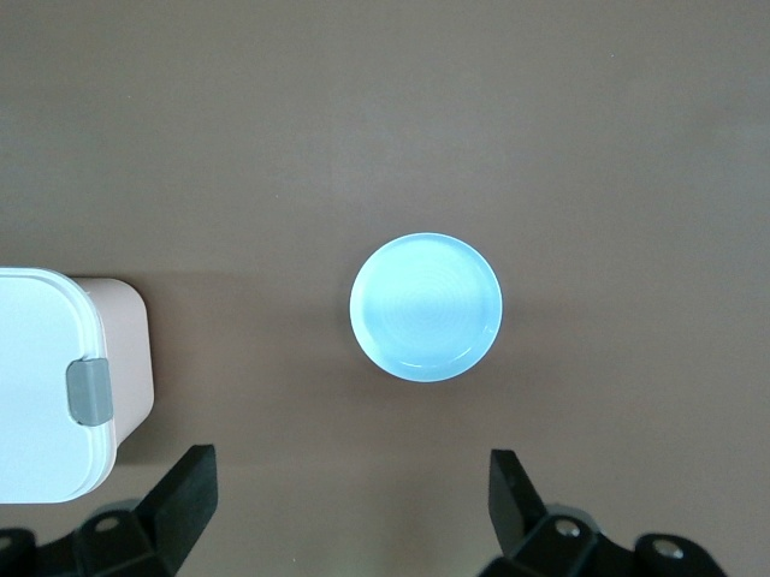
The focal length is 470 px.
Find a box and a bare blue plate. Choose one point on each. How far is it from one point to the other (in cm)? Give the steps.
Box: pixel (48, 386), depth ≈ 44.0 cm
Bare blue plate: pixel (426, 305), depth ≈ 57.9 cm
Difference across the image ≈ 37.8 cm
Depth difference = 57.9 - 44.0 = 13.9 cm
Total distance = √(difference across the image² + depth difference²) = √(37.8² + 13.9²) = 40.3 cm
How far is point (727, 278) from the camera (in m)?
0.568
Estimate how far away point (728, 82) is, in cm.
53.5
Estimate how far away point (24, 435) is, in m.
0.447
